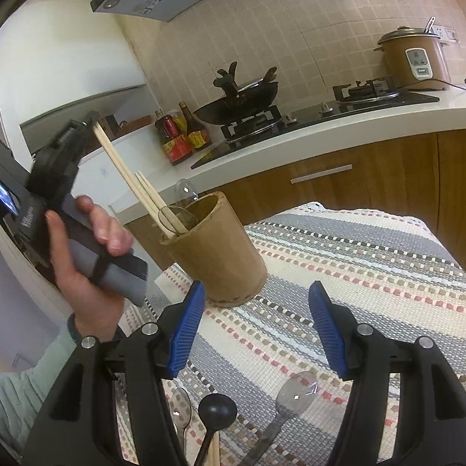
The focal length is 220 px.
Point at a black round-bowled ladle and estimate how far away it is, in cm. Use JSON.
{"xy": [216, 410], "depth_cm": 16.1}
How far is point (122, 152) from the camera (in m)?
0.748
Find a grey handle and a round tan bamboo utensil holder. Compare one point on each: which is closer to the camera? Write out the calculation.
Grey handle: at (346, 167), depth: about 44.3 cm
Round tan bamboo utensil holder: at (216, 253), depth: about 23.7 cm
Compare the depths: 23.7 < 44.3
Answer: round tan bamboo utensil holder
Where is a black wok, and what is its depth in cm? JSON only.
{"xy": [226, 110], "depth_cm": 60.5}
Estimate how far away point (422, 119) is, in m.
0.317
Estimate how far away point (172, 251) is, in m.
0.233
